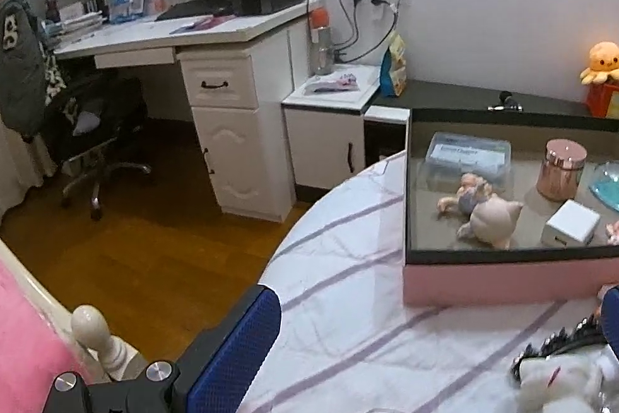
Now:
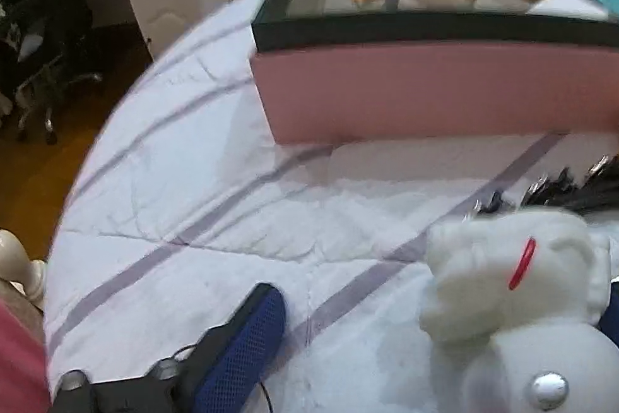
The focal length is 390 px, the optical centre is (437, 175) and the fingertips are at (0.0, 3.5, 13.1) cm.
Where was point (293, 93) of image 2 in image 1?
[422, 285]
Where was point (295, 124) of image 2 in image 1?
[419, 298]
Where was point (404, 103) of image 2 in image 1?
[479, 291]
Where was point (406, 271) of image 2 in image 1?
[482, 374]
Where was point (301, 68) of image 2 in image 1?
[431, 275]
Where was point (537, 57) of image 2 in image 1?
[551, 270]
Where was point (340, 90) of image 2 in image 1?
[448, 285]
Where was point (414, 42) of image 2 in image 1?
[489, 264]
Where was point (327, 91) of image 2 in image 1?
[441, 285]
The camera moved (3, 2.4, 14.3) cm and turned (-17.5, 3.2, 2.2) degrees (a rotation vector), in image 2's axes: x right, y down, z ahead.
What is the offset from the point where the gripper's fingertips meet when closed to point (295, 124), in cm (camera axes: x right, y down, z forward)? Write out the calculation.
Match in image 1: (419, 298)
Lens distortion: small
With the camera's turn undone = (419, 298) rotated by (17.5, -3.2, -2.2) degrees = (401, 176)
Parallax in x = 401 - 295 = 106 px
Pixels from centre = 401 - 437 = -36 px
Depth = (focal length × move right - pixels from centre × move ahead) / parallax = (390 × 3 - (-36) × 14.3) / 106 = (1170 - (-514.8)) / 106 = 1684.8 / 106 = 15.9 cm
Right of the camera ≈ -6.0 cm
Down from the camera ≈ -2.2 cm
Offset = (right, down, depth) - fingertips = (-6.0, -2.2, 15.9) - (0.0, 3.5, 13.1) = (-6.0, -5.7, 2.8) cm
Between the fingers? no
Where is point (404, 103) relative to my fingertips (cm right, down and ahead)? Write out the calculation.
Match in image 1: (479, 291)
Lens distortion: too large to triangulate
Depth by eye ≈ 15.0 cm
Right of the camera = (x - centre x) × depth / focal length = (404 - 437) × 15.0 / 390 = -1.3 cm
Down from the camera = (y - centre y) × depth / focal length = (103 - 175) × 15.0 / 390 = -2.8 cm
Offset = (right, down, depth) - fingertips = (-1.3, -2.8, 15.0) - (0.0, 3.5, 13.1) = (-1.3, -6.3, 1.9) cm
Between the fingers? no
